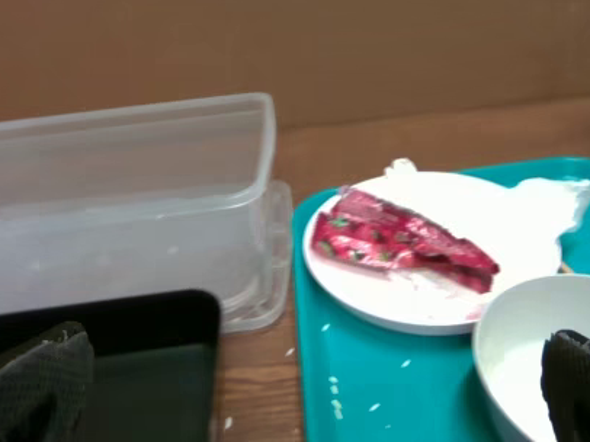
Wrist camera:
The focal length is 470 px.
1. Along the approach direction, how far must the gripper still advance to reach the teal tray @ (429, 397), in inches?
4.4 in
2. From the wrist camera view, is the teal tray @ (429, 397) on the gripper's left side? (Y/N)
N
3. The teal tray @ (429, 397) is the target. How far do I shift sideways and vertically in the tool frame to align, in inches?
right: 2.4 in and down: 6.0 in
